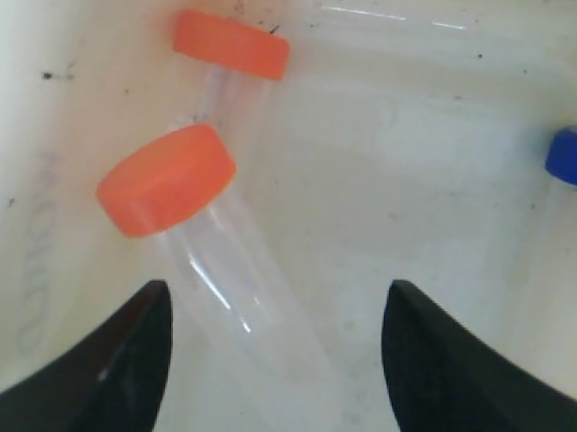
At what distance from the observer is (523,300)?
16.9cm

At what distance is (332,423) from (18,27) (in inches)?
6.38

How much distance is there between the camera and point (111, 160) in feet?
0.468

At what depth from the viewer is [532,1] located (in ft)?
0.460

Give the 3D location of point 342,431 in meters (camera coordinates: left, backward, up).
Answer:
(-0.020, -0.189, -0.079)

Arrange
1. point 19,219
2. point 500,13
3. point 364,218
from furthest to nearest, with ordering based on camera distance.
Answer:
1. point 364,218
2. point 500,13
3. point 19,219

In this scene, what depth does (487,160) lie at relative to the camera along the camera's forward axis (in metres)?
0.159

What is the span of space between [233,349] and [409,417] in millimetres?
94

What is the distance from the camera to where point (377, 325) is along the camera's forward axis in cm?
17.7

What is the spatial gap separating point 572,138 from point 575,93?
1.8 centimetres

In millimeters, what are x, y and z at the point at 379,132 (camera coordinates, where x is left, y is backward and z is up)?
(-30, -161, 27)

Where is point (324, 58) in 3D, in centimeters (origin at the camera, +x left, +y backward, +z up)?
(-1.2, -15.7, 5.1)

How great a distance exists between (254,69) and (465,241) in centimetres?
8.8

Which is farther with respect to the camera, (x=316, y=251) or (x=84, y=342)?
(x=316, y=251)

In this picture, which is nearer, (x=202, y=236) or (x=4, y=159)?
(x=4, y=159)

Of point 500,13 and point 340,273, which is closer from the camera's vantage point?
point 500,13

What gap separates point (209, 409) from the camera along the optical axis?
193 millimetres

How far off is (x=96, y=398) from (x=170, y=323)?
4.3 centimetres

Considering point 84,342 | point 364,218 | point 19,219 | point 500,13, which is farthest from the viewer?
point 364,218

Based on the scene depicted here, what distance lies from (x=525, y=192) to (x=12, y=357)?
0.500 feet

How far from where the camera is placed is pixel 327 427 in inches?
7.44

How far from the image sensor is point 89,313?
0.157 metres

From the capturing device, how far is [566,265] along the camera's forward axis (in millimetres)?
163
